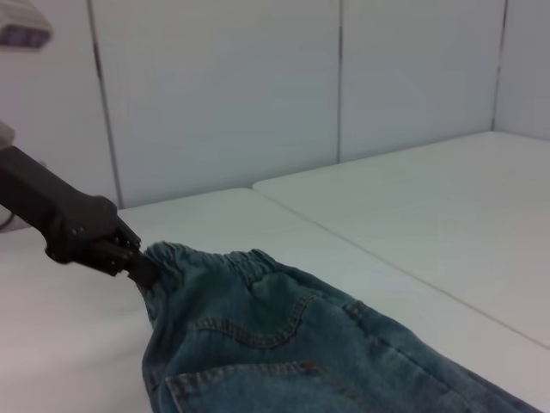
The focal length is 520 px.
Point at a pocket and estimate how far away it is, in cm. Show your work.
Location: (287, 387)
Opposite edges: (168, 387), (344, 387)
Span in pixels = 344 − 168 = 176 px
Actual span ≈ 12.2 cm
Depth = focal length × actual span / span in pixels = 520 × 12.2 / 176 = 36.0 cm
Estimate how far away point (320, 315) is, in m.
0.419
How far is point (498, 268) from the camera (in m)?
0.555
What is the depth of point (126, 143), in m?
0.742
